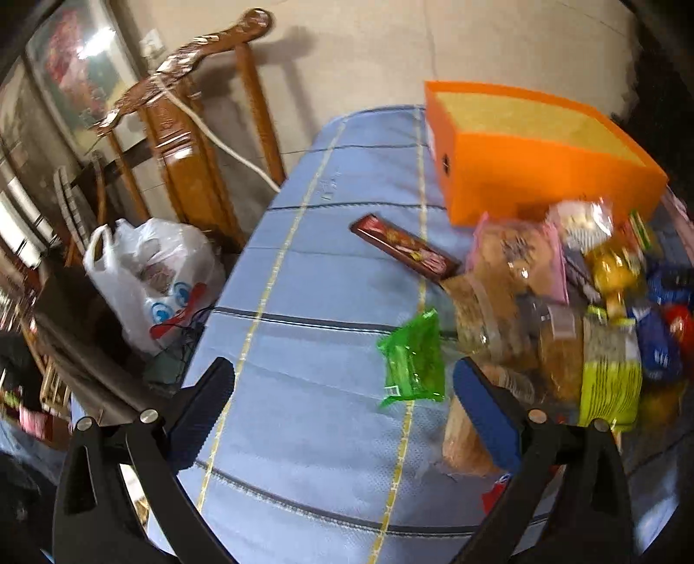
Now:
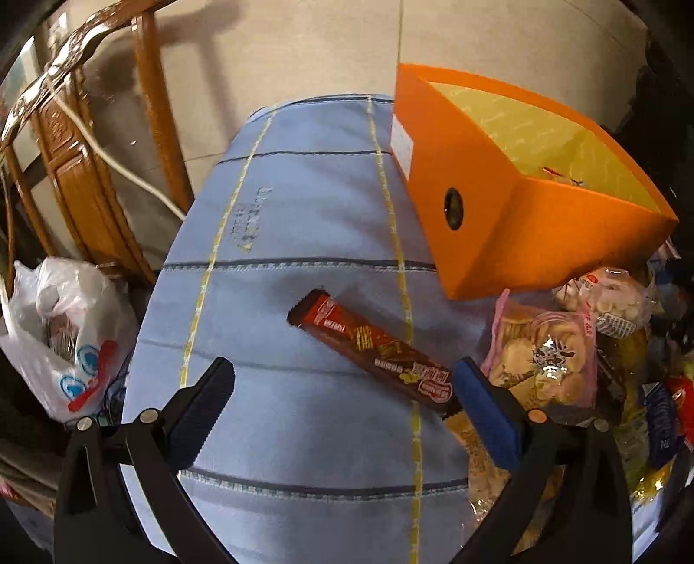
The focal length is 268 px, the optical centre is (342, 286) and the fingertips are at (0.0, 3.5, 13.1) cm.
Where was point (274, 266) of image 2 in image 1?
[343, 206]
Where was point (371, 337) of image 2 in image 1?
[397, 236]
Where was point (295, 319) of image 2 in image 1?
[353, 228]
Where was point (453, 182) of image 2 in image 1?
[445, 149]
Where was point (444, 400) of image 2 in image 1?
[439, 271]
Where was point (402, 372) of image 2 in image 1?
[412, 252]
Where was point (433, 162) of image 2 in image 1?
[438, 141]
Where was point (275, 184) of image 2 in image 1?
[347, 165]
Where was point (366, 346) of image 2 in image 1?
[393, 240]
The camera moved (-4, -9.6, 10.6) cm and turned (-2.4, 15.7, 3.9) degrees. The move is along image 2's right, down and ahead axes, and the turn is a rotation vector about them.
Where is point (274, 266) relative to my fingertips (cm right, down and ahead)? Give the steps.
Same point in image 1: (343, 206)
Lens distortion: small
Without the rotation = (343, 206) rotated by (2.4, -15.7, -3.9) degrees = (261, 193)
Parallax in y = 193 − 266 = -73 px
Pixels from centre = 193 − 286 = -93 px
Depth = (focal length × move down − pixels from centre × move ahead) / parallax = (268 × (-9.6) − (-93) × 10.6) / (-73) = (-2572.8 − (-985.8)) / (-73) = -1587 / (-73) = 21.7 cm
Right of the camera ≈ -5.7 cm
Down from the camera ≈ -1.7 cm
Offset = (right, down, depth) − fingertips = (-5.7, -1.7, 21.7) − (0.0, 3.5, 13.1) = (-5.7, -5.2, 8.6) cm
Would closing now pinch that exact spot? no
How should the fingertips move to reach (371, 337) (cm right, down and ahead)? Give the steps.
Same point in image 1: (397, 236)
Lens distortion: small
Without the rotation = (397, 236) rotated by (2.4, -15.7, -3.9) degrees = (319, 224)
Parallax in y = 224 − 337 = -113 px
Pixels from centre = 224 − 286 = -62 px
Depth = (focal length × move down − pixels from centre × move ahead) / parallax = (268 × (-9.6) − (-62) × 10.6) / (-113) = (-2572.8 − (-657.2)) / (-113) = -1915.6 / (-113) = 17.0 cm
Right of the camera = (x − centre x) × depth / focal length = (371 − 342) × 17.0 / 268 = 1.8 cm
Down from the camera = (y − centre y) × depth / focal length = (337 − 286) × 17.0 / 268 = 3.2 cm
Offset = (right, down, depth) − fingertips = (1.8, 3.2, 17.0) − (0.0, 3.5, 13.1) = (1.8, -0.3, 3.9) cm
Would closing now pinch that exact spot? no
